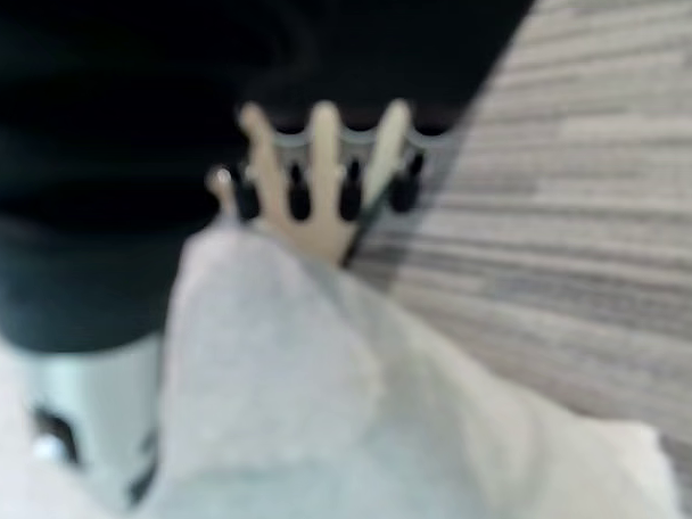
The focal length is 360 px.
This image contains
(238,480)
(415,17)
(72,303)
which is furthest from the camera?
(238,480)

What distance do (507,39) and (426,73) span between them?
18mm

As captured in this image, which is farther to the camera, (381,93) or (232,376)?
(232,376)

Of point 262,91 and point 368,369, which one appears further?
point 368,369

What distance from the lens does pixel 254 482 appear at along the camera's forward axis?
14.9 cm

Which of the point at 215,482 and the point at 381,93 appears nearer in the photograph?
the point at 381,93

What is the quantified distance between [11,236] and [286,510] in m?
0.137

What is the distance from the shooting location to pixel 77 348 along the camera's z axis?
0.113 m

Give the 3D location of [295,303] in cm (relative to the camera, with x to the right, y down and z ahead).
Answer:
(-2.5, 2.2, 17.7)

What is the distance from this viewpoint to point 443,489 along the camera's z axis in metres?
0.147

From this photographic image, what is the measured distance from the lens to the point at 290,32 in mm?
70

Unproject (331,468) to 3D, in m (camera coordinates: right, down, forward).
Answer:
(-0.006, 0.088, 0.147)

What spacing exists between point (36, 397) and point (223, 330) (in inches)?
2.86

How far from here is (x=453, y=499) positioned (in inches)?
5.75

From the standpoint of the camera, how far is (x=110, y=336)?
11.5 centimetres

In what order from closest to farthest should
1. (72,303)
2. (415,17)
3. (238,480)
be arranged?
(415,17), (72,303), (238,480)

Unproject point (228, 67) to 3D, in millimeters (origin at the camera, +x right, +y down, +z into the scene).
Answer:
(-22, -36, 70)

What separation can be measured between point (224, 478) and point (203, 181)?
0.428 feet

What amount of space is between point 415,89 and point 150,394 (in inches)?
5.69

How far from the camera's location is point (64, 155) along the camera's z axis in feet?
0.253

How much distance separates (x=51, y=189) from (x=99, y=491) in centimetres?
14.4

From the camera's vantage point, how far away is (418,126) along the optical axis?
11.6 cm

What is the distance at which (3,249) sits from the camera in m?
0.089
